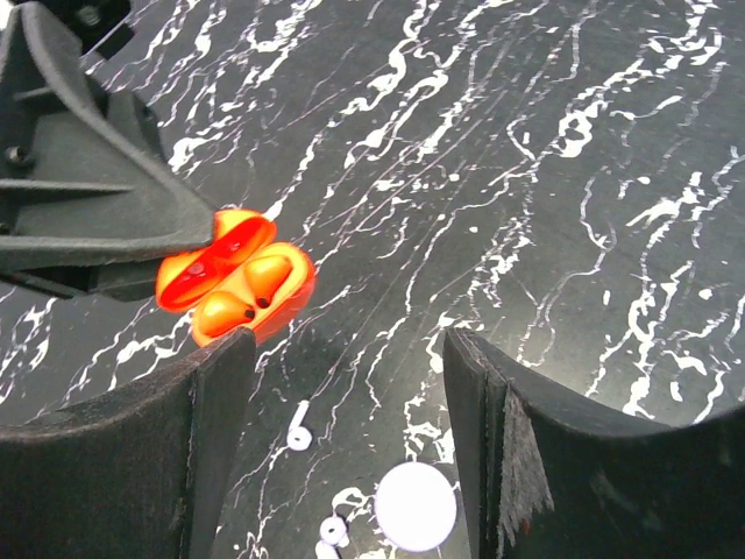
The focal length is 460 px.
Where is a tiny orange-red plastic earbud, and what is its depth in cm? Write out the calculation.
Position in the image: (268, 273)
Edge pixels: (253, 292), (276, 255)
Span in the image = √((276 − 253)² + (292 − 255)²) = 44 px
Physical span ≈ 1.5 cm
Depth = focal length × physical span ÷ span in the image = 460 × 1.5 ÷ 44 = 15.7 cm
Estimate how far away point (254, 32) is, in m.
0.47
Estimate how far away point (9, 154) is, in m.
0.16
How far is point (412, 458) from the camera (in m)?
0.30
